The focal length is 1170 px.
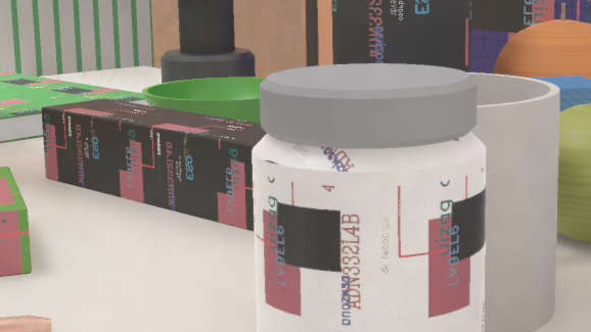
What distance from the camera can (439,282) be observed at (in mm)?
301

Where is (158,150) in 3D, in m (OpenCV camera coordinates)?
(-0.066, -0.007, 0.568)

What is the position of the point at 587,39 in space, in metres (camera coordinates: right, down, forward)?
(0.167, -0.073, 0.664)

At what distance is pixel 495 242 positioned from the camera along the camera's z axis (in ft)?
1.226

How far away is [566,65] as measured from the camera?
656 millimetres

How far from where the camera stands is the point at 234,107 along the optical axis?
27.43 inches

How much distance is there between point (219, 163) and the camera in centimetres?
53.6

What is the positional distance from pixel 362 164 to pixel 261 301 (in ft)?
0.177

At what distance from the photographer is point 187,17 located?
0.925 m

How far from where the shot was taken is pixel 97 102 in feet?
2.133

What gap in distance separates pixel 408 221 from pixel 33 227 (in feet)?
0.955

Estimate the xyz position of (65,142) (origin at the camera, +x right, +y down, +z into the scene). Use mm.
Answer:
(-122, -12, 627)

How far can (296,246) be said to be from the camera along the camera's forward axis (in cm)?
30.3

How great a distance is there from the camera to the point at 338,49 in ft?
2.184
